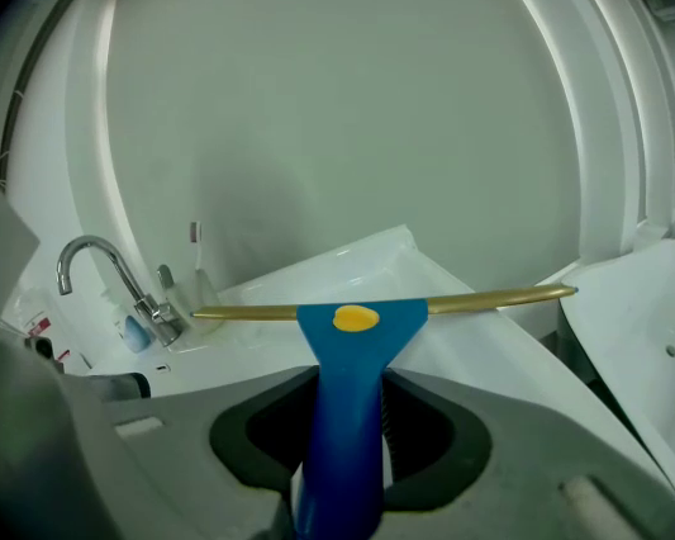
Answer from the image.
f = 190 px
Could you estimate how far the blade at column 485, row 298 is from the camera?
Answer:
11.5 cm, roughly.
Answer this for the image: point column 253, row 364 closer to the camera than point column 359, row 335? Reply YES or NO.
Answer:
NO.
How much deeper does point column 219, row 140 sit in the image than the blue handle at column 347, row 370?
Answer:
Just about 28.8 cm.
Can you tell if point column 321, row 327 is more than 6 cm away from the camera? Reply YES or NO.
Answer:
YES.
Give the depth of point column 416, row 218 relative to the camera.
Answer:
Approximately 42.6 cm.
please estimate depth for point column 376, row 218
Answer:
The depth is 43.0 cm.
